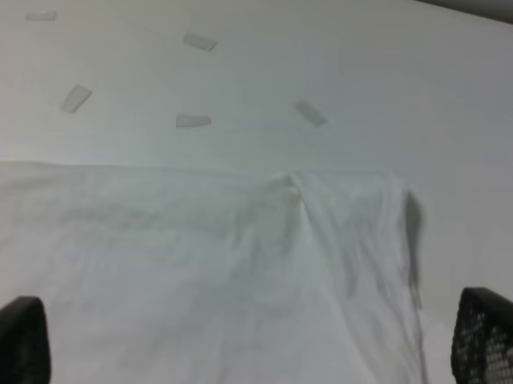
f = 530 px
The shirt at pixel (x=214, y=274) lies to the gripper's left.
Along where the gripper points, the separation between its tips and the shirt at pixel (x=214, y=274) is 25.4 centimetres.
